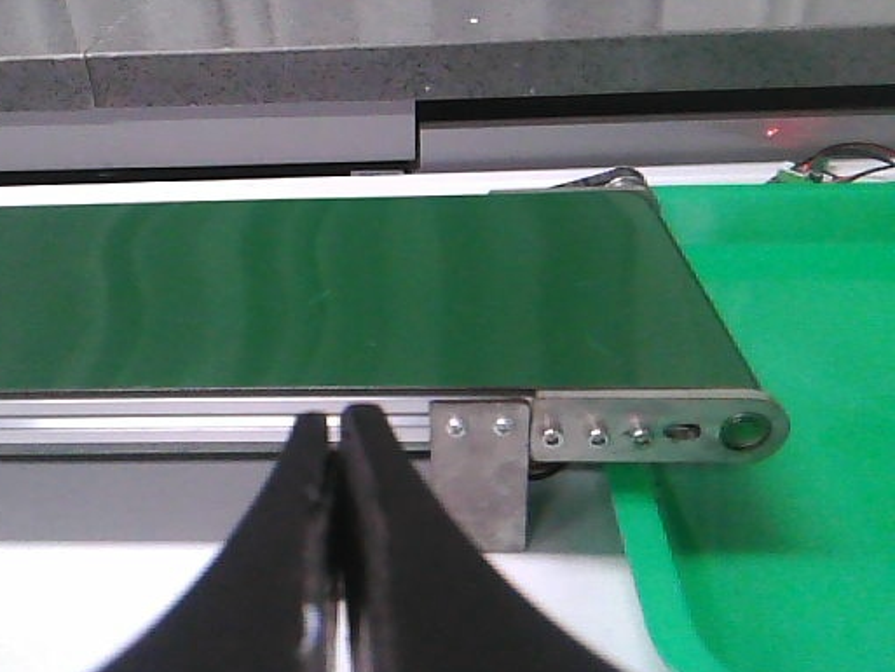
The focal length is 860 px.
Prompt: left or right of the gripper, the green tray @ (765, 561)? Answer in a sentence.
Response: In the photo, the green tray @ (765, 561) is found to the right of the gripper.

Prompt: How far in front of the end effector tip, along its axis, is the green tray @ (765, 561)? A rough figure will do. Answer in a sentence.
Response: Measured along the approach axis, the fingertips are short of the green tray @ (765, 561) by 15 cm.

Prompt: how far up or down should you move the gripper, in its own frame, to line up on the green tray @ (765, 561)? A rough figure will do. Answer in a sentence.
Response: In the gripper's frame, the green tray @ (765, 561) sits relative to its pointing line, up or down, at 14 cm down.

